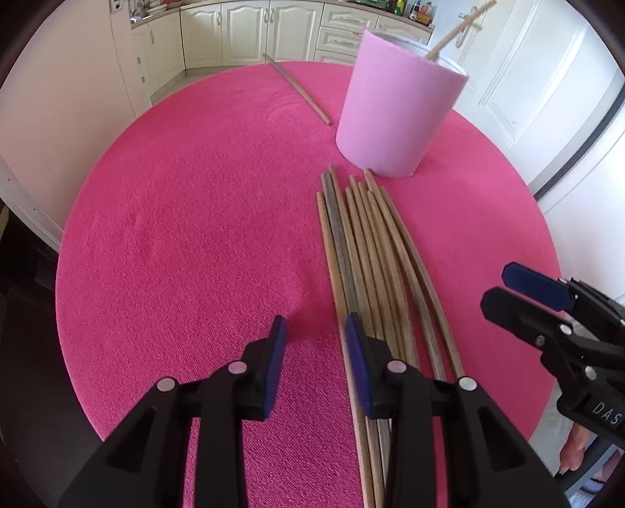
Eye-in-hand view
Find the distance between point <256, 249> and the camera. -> Roughly 14.2 centimeters from the viewpoint.
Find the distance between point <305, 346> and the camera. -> Roughly 12.3 centimeters from the viewpoint.
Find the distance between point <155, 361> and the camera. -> Roughly 10.4 centimeters from the viewpoint.
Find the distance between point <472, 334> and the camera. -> Roughly 13.7 centimeters from the viewpoint.
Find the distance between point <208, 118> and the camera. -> Roughly 19.2 centimeters from the viewpoint.
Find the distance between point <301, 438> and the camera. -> Roughly 10.1 centimeters from the viewpoint.
